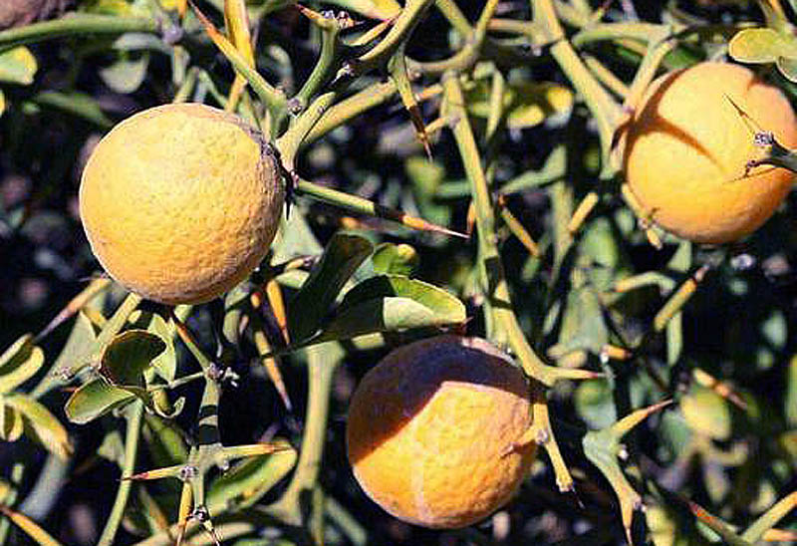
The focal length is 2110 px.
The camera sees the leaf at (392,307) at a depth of 42.1 cm.
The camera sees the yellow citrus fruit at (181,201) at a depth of 38.9 cm.
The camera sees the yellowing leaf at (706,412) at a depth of 56.4 cm.
